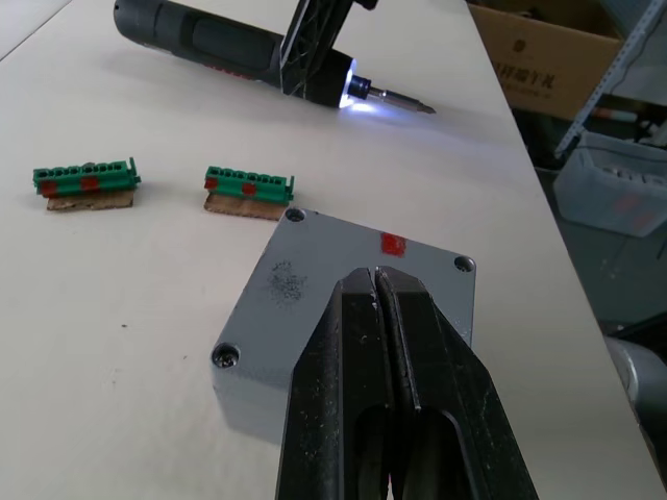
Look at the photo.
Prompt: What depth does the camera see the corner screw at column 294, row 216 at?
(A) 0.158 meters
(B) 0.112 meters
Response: A

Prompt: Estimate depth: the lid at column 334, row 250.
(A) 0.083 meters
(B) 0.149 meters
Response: B

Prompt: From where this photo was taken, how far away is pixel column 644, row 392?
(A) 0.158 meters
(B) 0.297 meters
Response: B

